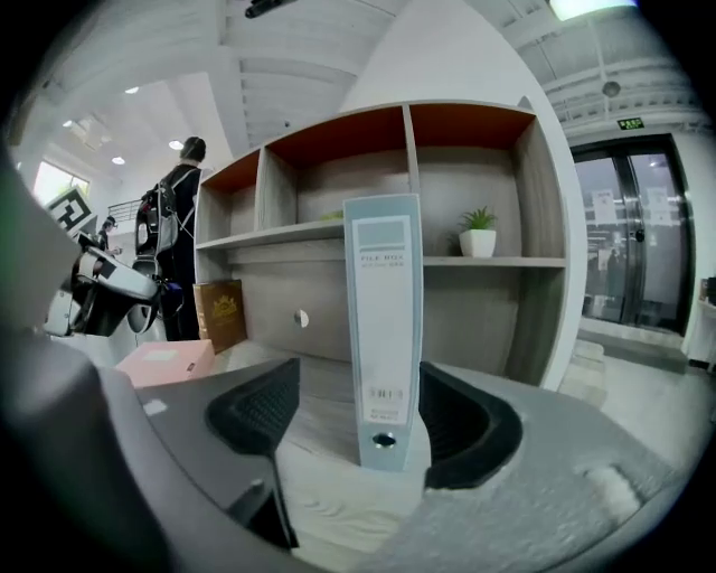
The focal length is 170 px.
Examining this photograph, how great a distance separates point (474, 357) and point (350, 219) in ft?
1.364

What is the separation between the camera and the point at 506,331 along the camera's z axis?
30.5 cm

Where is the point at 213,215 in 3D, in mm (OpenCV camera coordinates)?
(-481, -219, 439)

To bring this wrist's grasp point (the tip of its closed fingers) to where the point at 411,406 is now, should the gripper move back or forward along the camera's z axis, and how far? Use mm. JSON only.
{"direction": "forward", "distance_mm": 22}

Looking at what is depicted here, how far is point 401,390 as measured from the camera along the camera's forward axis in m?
0.129

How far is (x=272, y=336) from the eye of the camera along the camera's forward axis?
19.77 inches

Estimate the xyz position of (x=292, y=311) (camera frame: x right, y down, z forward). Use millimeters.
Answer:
(-189, 88, 465)

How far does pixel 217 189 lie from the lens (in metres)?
0.433

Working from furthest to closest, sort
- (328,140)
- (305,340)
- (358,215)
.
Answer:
1. (305,340)
2. (328,140)
3. (358,215)

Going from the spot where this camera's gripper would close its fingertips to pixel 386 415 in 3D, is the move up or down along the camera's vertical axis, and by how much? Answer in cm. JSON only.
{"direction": "down", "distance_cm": 7.6}

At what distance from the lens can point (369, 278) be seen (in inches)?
4.93

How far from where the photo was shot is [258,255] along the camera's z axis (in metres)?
0.465

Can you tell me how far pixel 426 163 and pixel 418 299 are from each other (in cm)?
36.0

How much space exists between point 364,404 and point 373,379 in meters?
0.033

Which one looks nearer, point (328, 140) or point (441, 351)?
point (328, 140)

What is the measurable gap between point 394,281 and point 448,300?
280 mm

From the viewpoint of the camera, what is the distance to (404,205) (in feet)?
0.369

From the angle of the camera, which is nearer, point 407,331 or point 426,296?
point 407,331

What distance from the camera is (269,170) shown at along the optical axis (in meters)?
0.314

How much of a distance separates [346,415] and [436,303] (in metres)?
0.287

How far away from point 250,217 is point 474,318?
0.695 metres

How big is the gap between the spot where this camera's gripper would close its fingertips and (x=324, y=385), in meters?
0.302

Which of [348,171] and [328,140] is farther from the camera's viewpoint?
[348,171]

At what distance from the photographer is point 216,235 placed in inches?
18.15

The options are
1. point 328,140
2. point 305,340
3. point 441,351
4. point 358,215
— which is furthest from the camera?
point 305,340

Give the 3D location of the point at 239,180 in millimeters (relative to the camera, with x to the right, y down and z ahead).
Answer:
(-367, -312, 417)

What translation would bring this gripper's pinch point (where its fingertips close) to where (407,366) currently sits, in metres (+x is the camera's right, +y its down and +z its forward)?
(0.047, 0.016, 0.019)
